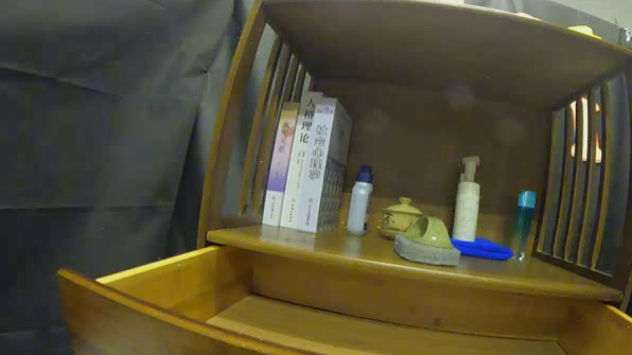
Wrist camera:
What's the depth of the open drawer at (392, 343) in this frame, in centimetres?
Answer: 36.1 cm
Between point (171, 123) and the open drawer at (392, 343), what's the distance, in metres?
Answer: 0.949 m
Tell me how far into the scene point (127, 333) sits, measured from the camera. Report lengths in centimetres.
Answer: 16.5 cm
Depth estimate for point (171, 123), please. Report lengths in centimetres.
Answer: 101.2 cm
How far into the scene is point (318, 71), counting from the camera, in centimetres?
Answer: 71.0 cm
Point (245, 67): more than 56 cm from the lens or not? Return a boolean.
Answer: false
